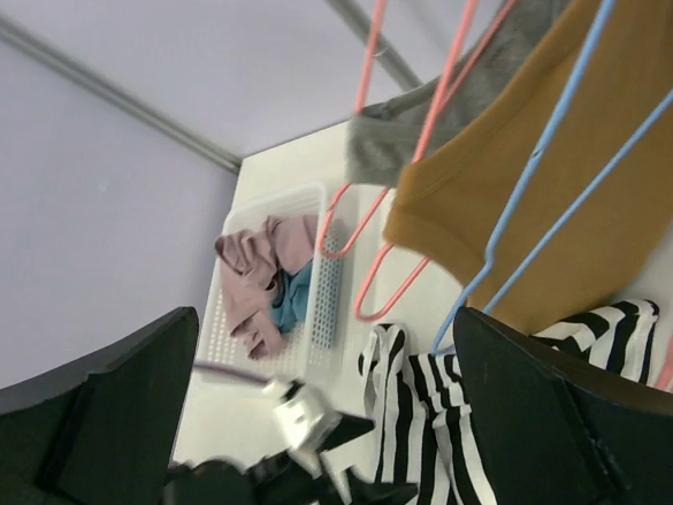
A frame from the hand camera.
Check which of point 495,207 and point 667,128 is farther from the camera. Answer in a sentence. I think point 667,128.
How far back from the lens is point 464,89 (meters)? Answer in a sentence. Point 464,89 sits about 0.354m away.
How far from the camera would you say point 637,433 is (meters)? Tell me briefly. Roughly 0.061m from the viewpoint.
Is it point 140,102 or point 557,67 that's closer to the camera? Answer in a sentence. Point 557,67 is closer.
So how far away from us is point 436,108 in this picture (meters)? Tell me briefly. Around 0.330m.
